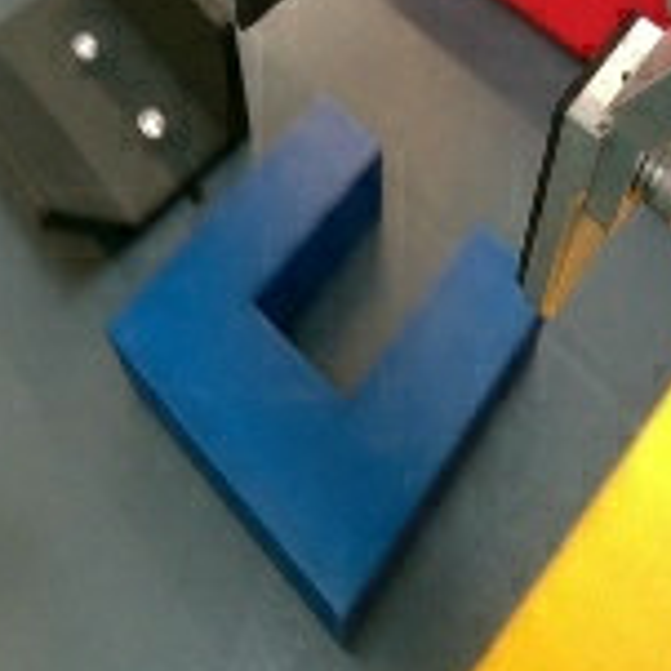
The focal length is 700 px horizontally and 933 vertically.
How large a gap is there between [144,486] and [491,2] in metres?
0.218

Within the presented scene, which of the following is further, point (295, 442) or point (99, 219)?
point (99, 219)

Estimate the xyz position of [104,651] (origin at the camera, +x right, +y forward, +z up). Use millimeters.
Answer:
(-67, 211, -69)

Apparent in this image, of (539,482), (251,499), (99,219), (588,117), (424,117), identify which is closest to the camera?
(588,117)

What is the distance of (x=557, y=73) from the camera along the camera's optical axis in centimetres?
29.1

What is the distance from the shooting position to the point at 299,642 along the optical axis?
0.684 feet

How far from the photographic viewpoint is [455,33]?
30.3 centimetres

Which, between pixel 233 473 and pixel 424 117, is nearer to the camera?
pixel 233 473

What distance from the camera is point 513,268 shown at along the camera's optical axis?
0.218 m

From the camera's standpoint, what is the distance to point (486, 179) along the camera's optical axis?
27.0 cm

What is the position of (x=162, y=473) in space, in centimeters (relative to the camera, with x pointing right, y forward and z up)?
(-5.6, 23.1, -3.3)

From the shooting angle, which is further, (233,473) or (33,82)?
(33,82)

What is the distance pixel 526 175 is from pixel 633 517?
12.3 cm

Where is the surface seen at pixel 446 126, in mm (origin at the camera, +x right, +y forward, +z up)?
(46, 282, 65)

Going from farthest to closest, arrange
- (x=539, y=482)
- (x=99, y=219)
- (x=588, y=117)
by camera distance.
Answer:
(x=99, y=219)
(x=539, y=482)
(x=588, y=117)

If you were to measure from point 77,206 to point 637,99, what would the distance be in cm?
19.8

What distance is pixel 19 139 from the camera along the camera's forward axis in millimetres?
252

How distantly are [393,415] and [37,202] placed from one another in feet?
0.421

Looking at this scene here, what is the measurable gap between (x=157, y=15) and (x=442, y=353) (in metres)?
0.164

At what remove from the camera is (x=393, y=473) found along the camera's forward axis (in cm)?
19.5

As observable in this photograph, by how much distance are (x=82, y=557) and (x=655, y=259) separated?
21.2 cm

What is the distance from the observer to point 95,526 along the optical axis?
225 millimetres

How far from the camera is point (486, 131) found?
0.920 ft
